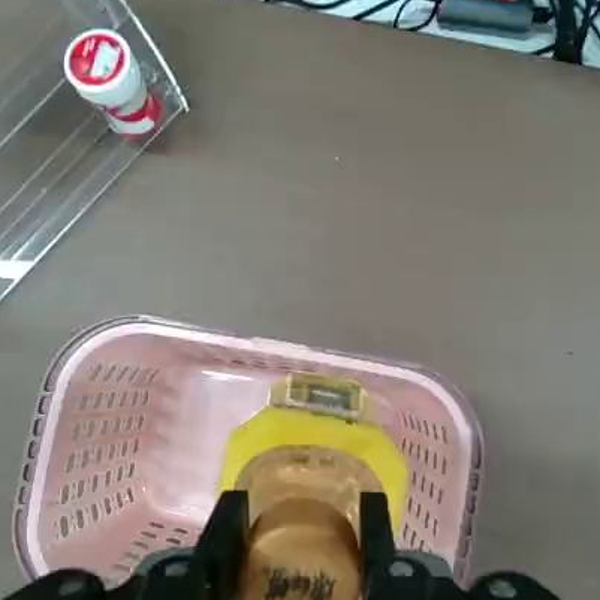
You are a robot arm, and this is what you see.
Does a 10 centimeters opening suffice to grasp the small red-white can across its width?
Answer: yep
